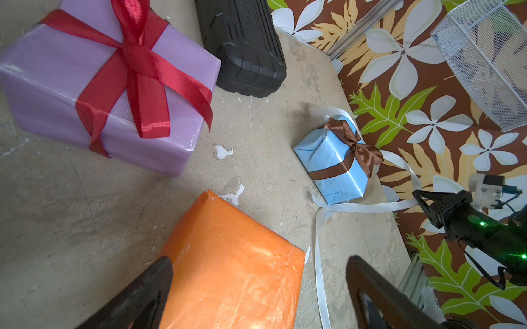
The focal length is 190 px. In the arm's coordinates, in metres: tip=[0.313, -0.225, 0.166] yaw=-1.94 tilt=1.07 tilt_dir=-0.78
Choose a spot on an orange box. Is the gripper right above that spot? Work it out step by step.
Orange box: at (238, 267)
Spot straight below the gripper: (208, 266)
Gap right in the image ≈ 0.029 m
Gap up in the image ≈ -0.002 m
Image right, in the arm's axes = (cos(yaw), sin(yaw)) = (cos(-1.94), sin(-1.94)) = (-0.361, -0.933)
Image up, in the arm's axes = (-sin(yaw), cos(yaw)) = (0.933, -0.361)
Move = gap right * image right + gap up * image up = 0.029 * (-0.361, -0.933) + (-0.002) * (0.933, -0.361) = (-0.012, -0.026) m
Goal = tip + move = (0.313, -0.225) + (-0.012, -0.026) = (0.301, -0.251) m
Distance to move = sqrt((-0.012)^2 + (-0.026)^2) = 0.029 m
Lined up (within 0.02 m)? 0.029 >= 0.02, so no
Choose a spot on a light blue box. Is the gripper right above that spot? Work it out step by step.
Light blue box: at (321, 151)
Spot straight below the gripper: (208, 266)
Gap right in the image ≈ 0.195 m
Gap up in the image ≈ 0.171 m
Image right, in the arm's axes = (cos(yaw), sin(yaw)) = (cos(-1.94), sin(-1.94)) = (-0.361, -0.933)
Image up, in the arm's axes = (-sin(yaw), cos(yaw)) = (0.933, -0.361)
Move = gap right * image right + gap up * image up = 0.195 * (-0.361, -0.933) + 0.171 * (0.933, -0.361) = (0.089, -0.244) m
Goal = tip + move = (0.313, -0.225) + (0.089, -0.244) = (0.402, -0.469) m
Distance to move = sqrt(0.089^2 + (-0.244)^2) = 0.260 m
Lined up (within 0.02 m)? 0.260 >= 0.02, so no
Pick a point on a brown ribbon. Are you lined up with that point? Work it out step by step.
Brown ribbon: at (366, 153)
Spot straight below the gripper: (208, 266)
Gap right in the image ≈ 0.297 m
Gap up in the image ≈ 0.183 m
Image right, in the arm's axes = (cos(yaw), sin(yaw)) = (cos(-1.94), sin(-1.94)) = (-0.361, -0.933)
Image up, in the arm's axes = (-sin(yaw), cos(yaw)) = (0.933, -0.361)
Move = gap right * image right + gap up * image up = 0.297 * (-0.361, -0.933) + 0.183 * (0.933, -0.361) = (0.064, -0.343) m
Goal = tip + move = (0.313, -0.225) + (0.064, -0.343) = (0.377, -0.568) m
Distance to move = sqrt(0.064^2 + (-0.343)^2) = 0.349 m
Lined up (within 0.02 m)? 0.349 >= 0.02, so no
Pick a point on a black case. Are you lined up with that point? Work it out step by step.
Black case: at (238, 34)
Spot straight below the gripper: (208, 266)
Gap right in the image ≈ 0.011 m
Gap up in the image ≈ 0.302 m
Image right, in the arm's axes = (cos(yaw), sin(yaw)) = (cos(-1.94), sin(-1.94)) = (-0.361, -0.933)
Image up, in the arm's axes = (-sin(yaw), cos(yaw)) = (0.933, -0.361)
Move = gap right * image right + gap up * image up = 0.011 * (-0.361, -0.933) + 0.302 * (0.933, -0.361) = (0.278, -0.119) m
Goal = tip + move = (0.313, -0.225) + (0.278, -0.119) = (0.591, -0.344) m
Distance to move = sqrt(0.278^2 + (-0.119)^2) = 0.302 m
Lined up (within 0.02 m)? 0.302 >= 0.02, so no
